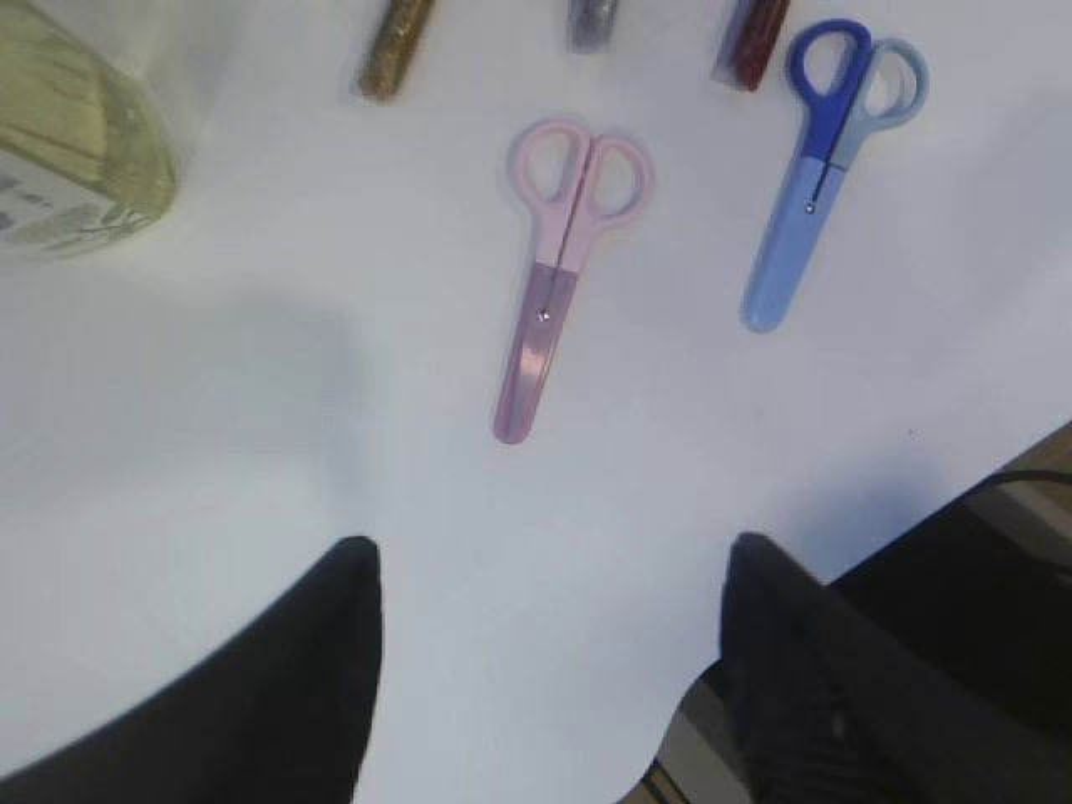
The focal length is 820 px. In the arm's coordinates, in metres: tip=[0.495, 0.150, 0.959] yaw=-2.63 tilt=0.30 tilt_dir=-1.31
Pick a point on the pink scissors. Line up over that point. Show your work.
Pink scissors: at (553, 285)
Going straight down, the gripper lands at: (506, 417)
Gap right in the image ~ 0.018 m
Gap up in the image ~ 0.050 m
Image right, in the arm's axes = (cos(yaw), sin(yaw)) = (cos(-2.63), sin(-2.63)) = (-0.872, -0.490)
Image up, in the arm's axes = (-sin(yaw), cos(yaw)) = (0.490, -0.872)
Move = gap right * image right + gap up * image up = 0.018 * (-0.872, -0.490) + 0.050 * (0.490, -0.872) = (0.009, -0.052) m
New position = tip + move = (0.495, 0.150) + (0.009, -0.052) = (0.504, 0.098) m
Length of the move = sqrt(0.009**2 + (-0.052)**2) = 0.053 m
Already lined up (within 0.02 m)? 0.053 >= 0.02, so no
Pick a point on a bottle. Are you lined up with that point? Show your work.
Bottle: at (69, 133)
Going straight down, the gripper lands at: (506, 417)
Gap right in the image ~ -0.117 m
Gap up in the image ~ 0.086 m
Image right, in the arm's axes = (cos(yaw), sin(yaw)) = (cos(-2.63), sin(-2.63)) = (-0.872, -0.490)
Image up, in the arm's axes = (-sin(yaw), cos(yaw)) = (0.490, -0.872)
Move = gap right * image right + gap up * image up = -0.117 * (-0.872, -0.490) + 0.086 * (0.490, -0.872) = (0.144, -0.018) m
New position = tip + move = (0.495, 0.150) + (0.144, -0.018) = (0.639, 0.132) m
Length of the move = sqrt(0.144**2 + (-0.018)**2) = 0.145 m
Lined up (within 0.02 m)? 0.145 >= 0.02, so no
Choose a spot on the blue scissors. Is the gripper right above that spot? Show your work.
Blue scissors: at (819, 183)
Going straight down, the gripper lands at: (506, 417)
Gap right in the image ~ 0.120 m
Gap up in the image ~ 0.089 m
Image right, in the arm's axes = (cos(yaw), sin(yaw)) = (cos(-2.63), sin(-2.63)) = (-0.872, -0.490)
Image up, in the arm's axes = (-sin(yaw), cos(yaw)) = (0.490, -0.872)
Move = gap right * image right + gap up * image up = 0.120 * (-0.872, -0.490) + 0.089 * (0.490, -0.872) = (-0.061, -0.136) m
New position = tip + move = (0.495, 0.150) + (-0.061, -0.136) = (0.434, 0.014) m
Length of the move = sqrt((-0.061)**2 + (-0.136)**2) = 0.149 m
Lined up (within 0.02 m)? 0.149 >= 0.02, so no
